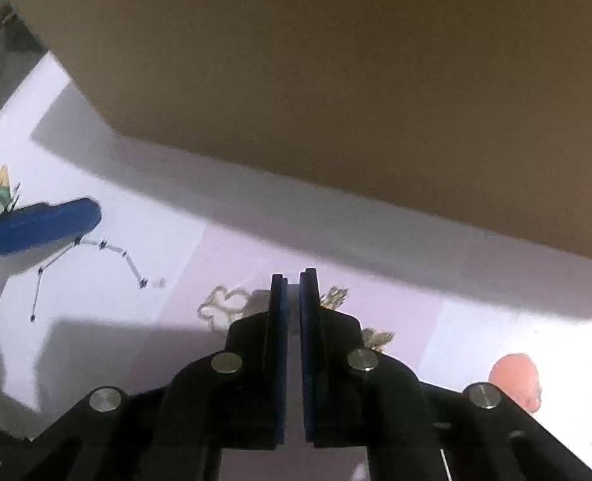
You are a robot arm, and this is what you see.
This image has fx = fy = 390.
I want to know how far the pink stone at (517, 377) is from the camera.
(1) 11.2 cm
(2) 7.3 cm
1
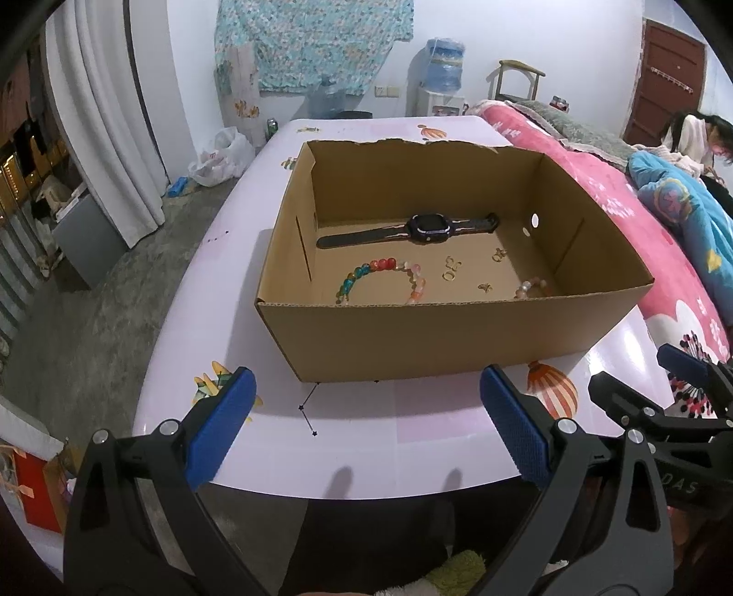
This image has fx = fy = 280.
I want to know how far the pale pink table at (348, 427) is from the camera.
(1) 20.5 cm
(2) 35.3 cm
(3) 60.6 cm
1
